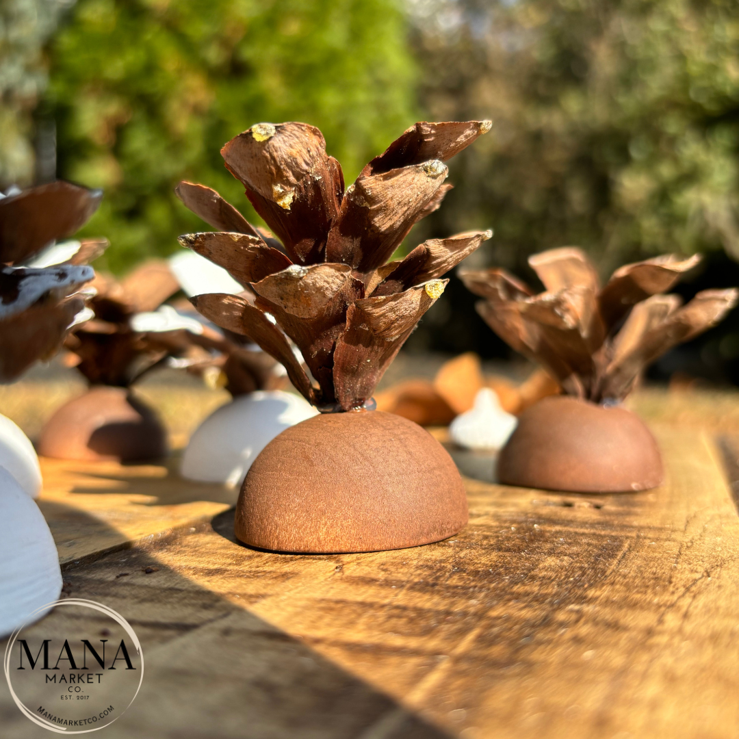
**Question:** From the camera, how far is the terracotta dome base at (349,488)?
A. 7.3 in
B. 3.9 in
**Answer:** A

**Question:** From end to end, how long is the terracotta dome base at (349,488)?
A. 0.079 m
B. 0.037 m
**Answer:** B

